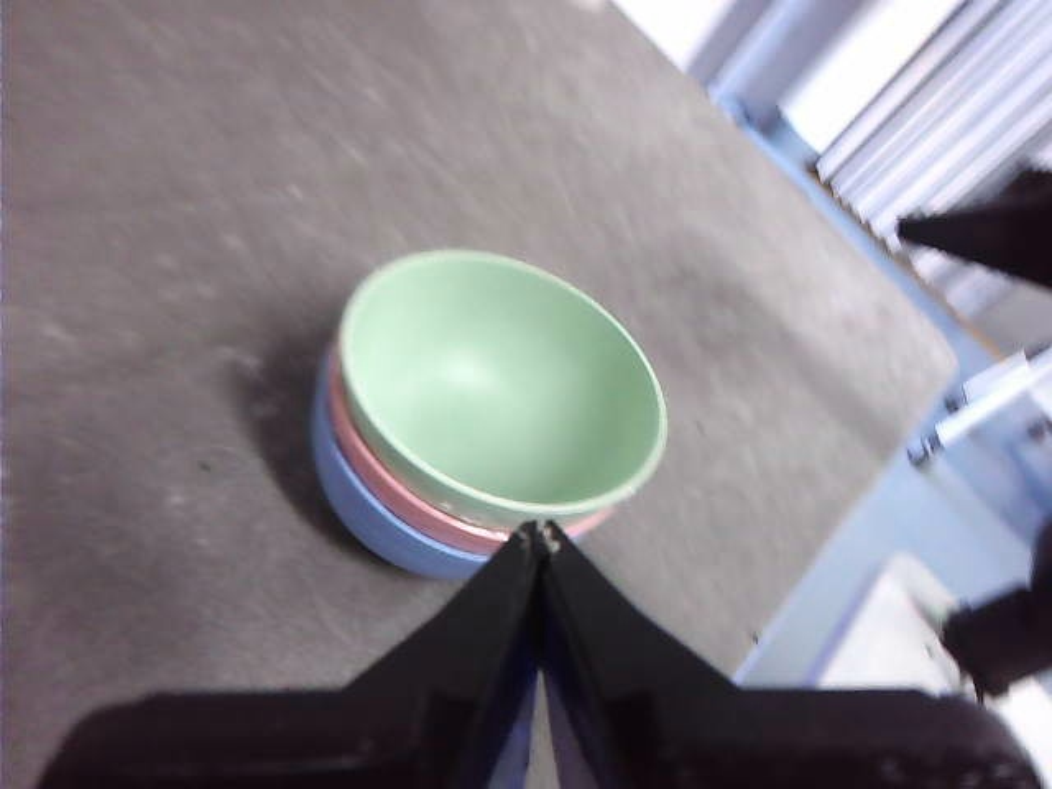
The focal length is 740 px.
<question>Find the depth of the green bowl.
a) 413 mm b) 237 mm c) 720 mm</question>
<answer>a</answer>
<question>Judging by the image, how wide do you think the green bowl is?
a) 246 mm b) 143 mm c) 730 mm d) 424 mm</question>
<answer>b</answer>
